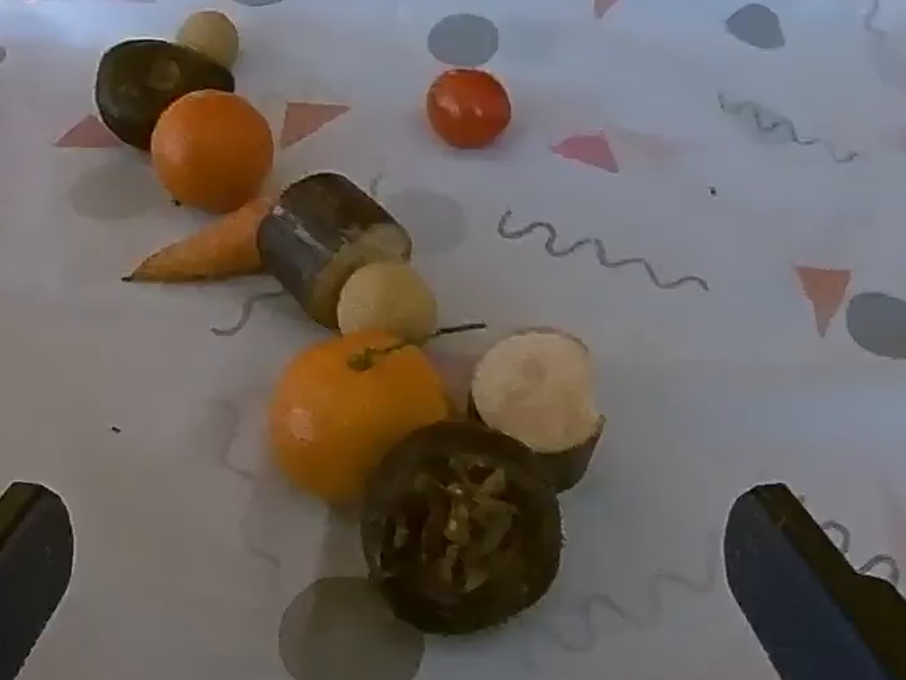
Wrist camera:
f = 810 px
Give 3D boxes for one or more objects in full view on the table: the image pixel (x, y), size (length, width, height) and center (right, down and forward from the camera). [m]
1. dark brown round fruit: [462, 528]; [0.036, 0.036, 0.035]; [0.001, 0.043, 0.163] m

